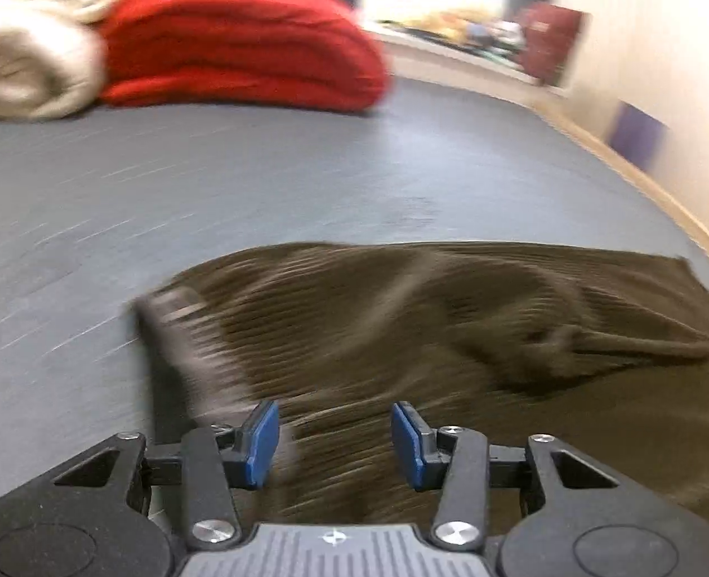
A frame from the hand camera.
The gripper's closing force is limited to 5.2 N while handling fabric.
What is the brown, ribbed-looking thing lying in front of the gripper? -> It looks like a piece of brown ribbed fabric, perhaps a garment or a blanket.
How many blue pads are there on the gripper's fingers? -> There are two blue pads on the gripper's fingers.
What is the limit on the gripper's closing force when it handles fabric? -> The closing force is limited to 5.2 N.
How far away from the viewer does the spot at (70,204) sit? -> Roughly 39.6 cm
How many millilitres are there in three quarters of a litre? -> There are 750 millilitres in three quarters of a litre.
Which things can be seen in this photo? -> In view are a black gripper with blue pads, brown ribbed fabric, a grey-blue surface, a bulky red folded item, a cream-coloured one beside it, a pale wall, and some blurry items in the background.
